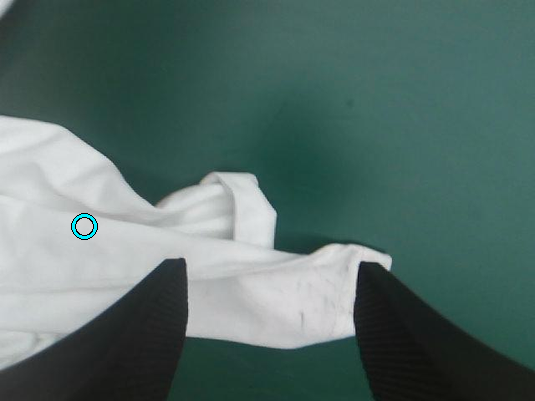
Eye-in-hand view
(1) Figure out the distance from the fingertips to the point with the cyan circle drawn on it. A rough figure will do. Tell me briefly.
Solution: Roughly 153 millimetres.
